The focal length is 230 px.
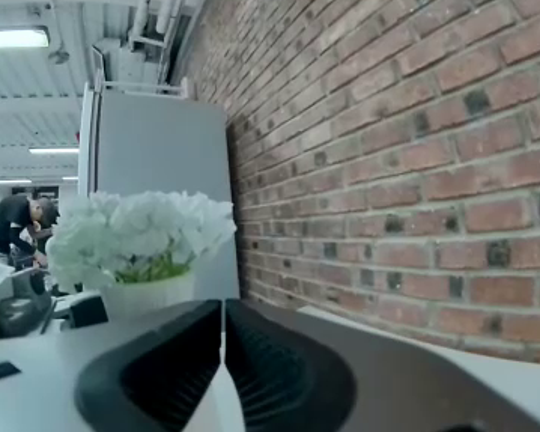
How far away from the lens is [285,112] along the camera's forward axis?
2.174 ft

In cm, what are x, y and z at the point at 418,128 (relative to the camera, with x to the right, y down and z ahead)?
(27.8, -14.9, 37.3)

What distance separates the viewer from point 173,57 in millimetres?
1843

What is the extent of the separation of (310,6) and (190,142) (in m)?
0.60

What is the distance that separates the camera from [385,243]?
0.46 metres

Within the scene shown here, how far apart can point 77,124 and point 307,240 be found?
370.4 cm

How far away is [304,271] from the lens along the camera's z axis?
66.7 cm

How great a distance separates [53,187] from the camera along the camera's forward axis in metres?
2.60

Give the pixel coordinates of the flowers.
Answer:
(142, 235)

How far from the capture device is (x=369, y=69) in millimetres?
423

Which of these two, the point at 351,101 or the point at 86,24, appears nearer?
the point at 351,101

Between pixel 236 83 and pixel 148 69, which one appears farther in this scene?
pixel 148 69

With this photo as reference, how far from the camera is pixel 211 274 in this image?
0.81 m

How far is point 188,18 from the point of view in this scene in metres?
1.42

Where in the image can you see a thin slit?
[221, 377]

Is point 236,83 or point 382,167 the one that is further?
point 236,83

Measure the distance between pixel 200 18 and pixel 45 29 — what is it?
1.23 meters

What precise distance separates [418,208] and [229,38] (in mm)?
1086

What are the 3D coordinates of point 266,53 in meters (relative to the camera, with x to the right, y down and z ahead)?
(0.009, -0.571, 0.688)
